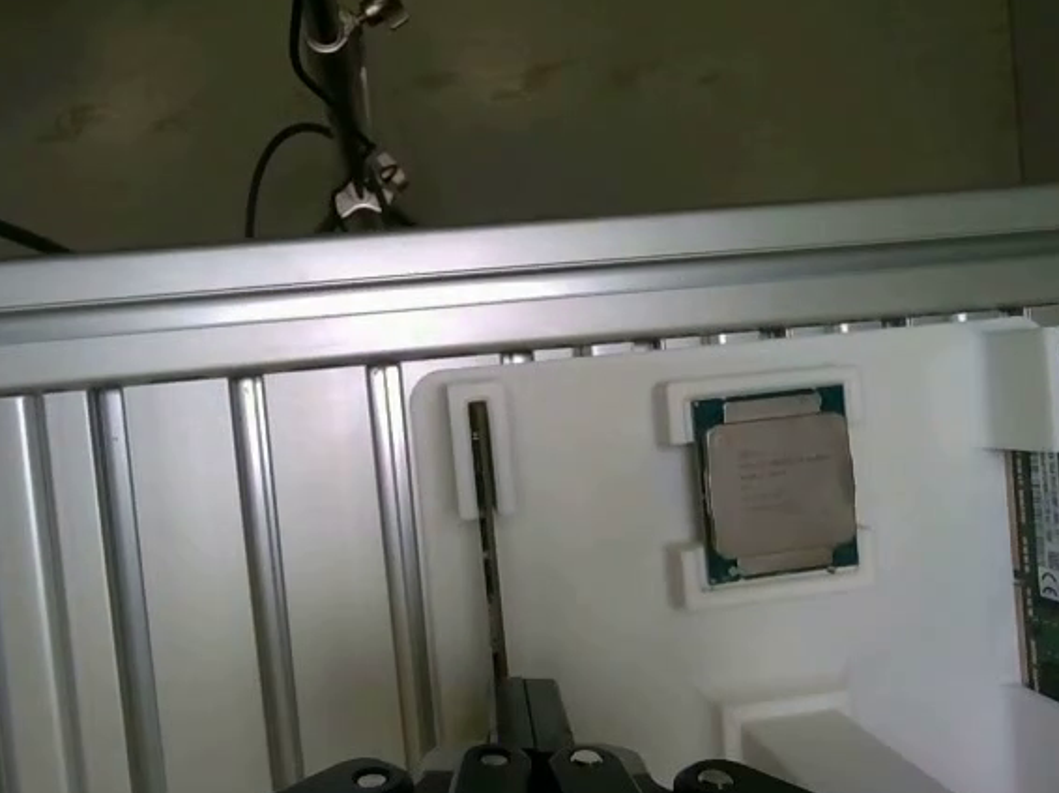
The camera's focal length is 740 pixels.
Operator: Find the true width of the square silver processor chip. No need to be exact.
Robot: Probably around 4cm.
Operator: How much distance separates the camera from the square silver processor chip? No need to be exact.
Robot: It's roughly 20cm from the lens.
